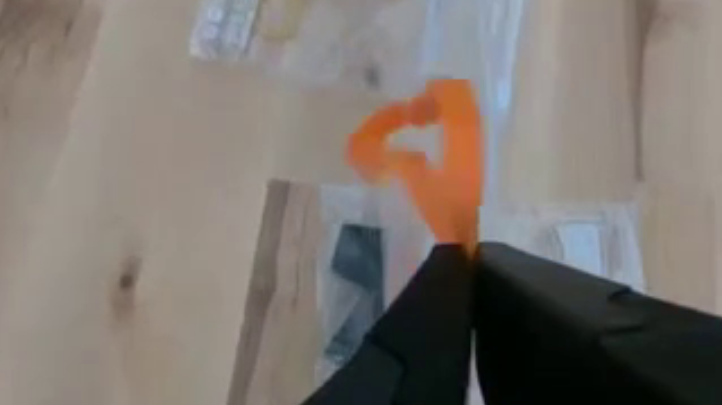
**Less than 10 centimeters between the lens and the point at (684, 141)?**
nope

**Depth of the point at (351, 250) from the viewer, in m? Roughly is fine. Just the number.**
0.32

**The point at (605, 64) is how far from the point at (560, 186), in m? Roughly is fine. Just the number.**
0.07

